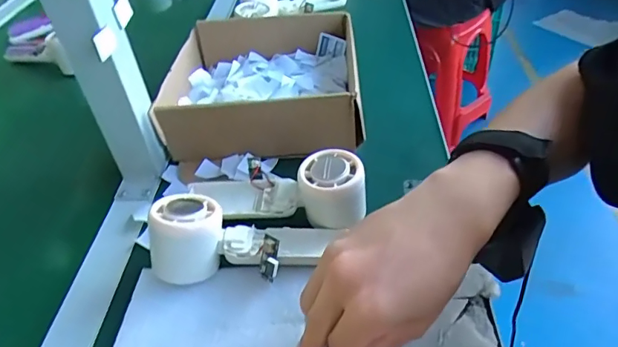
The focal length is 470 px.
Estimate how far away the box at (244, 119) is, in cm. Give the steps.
Edges: (150, 111), (361, 98)
True span ≈ 24.9 cm
Span in the image = √((361 − 150)² + (111 − 98)²) = 211 px
Distance from the camera = focal length × true span ÷ span in the image = 470 × 24.9 ÷ 211 = 55.5 cm
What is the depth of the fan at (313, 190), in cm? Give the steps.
Edges: (189, 189), (365, 189)
True span ≈ 16.0 cm
Span in the image = 365 − 189 = 176 px
Distance from the camera = focal length × true span ÷ span in the image = 470 × 16.0 ÷ 176 = 42.7 cm
